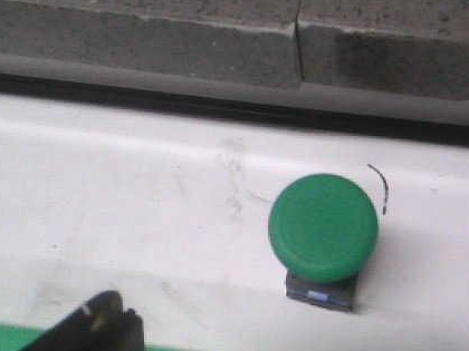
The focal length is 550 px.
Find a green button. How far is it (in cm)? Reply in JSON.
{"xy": [323, 228], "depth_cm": 18.7}
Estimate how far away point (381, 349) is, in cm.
23.6
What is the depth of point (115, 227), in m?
0.27
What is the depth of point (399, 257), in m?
0.26
